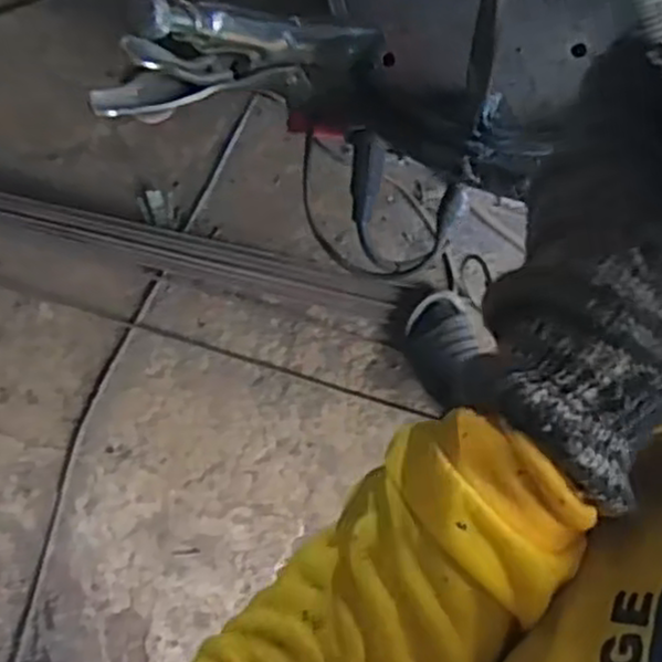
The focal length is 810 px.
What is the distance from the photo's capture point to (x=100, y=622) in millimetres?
1382

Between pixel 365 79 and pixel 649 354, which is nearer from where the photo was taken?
pixel 649 354

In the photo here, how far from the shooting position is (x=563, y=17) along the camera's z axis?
0.387m

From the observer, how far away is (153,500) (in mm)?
1352

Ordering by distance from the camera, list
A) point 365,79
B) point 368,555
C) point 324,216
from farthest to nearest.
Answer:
point 324,216 > point 365,79 > point 368,555

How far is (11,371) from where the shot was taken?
54.45 inches

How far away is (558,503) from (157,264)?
113.0 cm

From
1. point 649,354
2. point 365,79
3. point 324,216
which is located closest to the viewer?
point 649,354

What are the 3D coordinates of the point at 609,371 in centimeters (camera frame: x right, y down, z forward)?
(8.4, 1.2, 23.8)

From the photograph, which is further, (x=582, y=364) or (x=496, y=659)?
(x=496, y=659)

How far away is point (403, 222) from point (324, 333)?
0.700 feet

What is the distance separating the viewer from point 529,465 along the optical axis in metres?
0.244

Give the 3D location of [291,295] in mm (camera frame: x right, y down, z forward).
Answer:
(-59, -58, 1275)

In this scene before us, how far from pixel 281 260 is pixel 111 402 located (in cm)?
36.5

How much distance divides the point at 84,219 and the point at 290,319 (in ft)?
1.202

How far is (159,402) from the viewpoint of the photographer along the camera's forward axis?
1336mm

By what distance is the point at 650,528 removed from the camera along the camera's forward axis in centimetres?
26.9

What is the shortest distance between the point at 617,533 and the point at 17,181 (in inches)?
51.03

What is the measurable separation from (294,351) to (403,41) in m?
0.912

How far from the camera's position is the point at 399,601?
257mm

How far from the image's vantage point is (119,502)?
135.7cm

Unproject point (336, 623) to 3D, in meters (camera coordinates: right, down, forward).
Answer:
(0.003, 0.089, 0.263)
